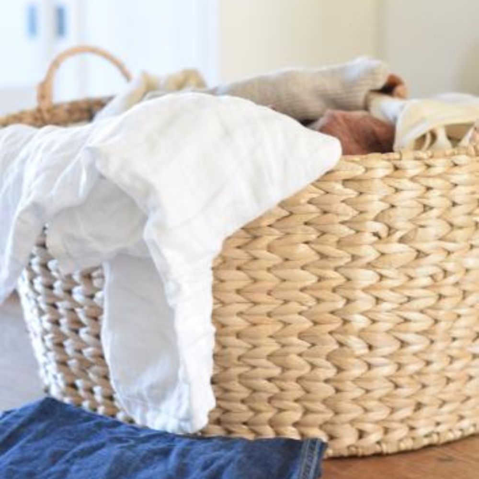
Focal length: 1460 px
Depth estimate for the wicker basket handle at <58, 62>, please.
199.7 cm
